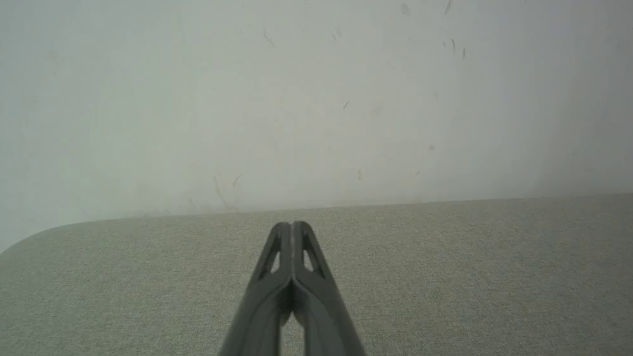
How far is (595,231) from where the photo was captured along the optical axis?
0.353 m

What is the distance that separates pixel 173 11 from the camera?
419 mm

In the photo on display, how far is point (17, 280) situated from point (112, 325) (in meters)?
0.175

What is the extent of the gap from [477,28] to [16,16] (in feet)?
2.132

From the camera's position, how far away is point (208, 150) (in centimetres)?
52.3

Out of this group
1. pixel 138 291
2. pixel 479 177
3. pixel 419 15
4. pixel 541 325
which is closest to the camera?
pixel 541 325

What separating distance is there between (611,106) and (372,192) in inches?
16.77

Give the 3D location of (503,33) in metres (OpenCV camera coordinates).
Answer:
(0.270, -0.210, 0.463)

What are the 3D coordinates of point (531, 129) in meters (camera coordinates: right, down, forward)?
(0.365, -0.083, 0.544)

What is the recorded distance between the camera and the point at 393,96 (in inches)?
19.67

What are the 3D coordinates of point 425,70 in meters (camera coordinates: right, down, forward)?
(0.164, -0.162, 0.483)

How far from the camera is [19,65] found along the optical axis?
0.434 metres

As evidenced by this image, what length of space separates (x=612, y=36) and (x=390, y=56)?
0.344 metres

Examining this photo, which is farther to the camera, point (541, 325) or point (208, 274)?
point (208, 274)

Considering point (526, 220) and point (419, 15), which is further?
point (419, 15)

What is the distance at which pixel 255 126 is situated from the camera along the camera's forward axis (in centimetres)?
50.9

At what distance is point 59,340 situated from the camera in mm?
257

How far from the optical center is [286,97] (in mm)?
489

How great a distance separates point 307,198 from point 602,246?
40.9 centimetres

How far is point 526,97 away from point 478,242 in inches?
11.85

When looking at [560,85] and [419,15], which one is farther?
[560,85]

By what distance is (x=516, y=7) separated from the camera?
447 millimetres

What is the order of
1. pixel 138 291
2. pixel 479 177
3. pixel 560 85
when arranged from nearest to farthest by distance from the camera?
pixel 138 291 < pixel 560 85 < pixel 479 177
